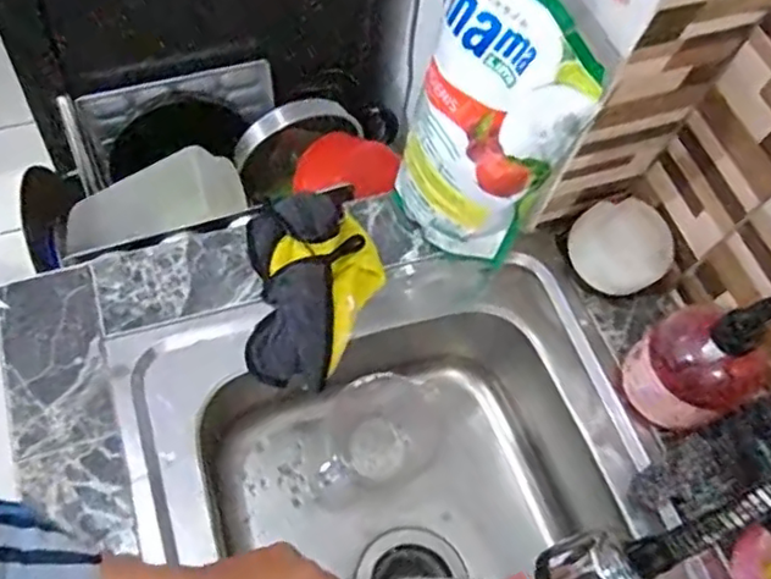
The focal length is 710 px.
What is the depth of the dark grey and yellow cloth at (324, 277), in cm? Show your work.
Edges: (315, 192), (315, 392)
Physical size ≈ 18.5 cm
Apparent size = 392 − 192 = 200 px
Depth = focal length × physical size ÷ apparent size = 710 × 18.5 ÷ 200 = 65.7 cm
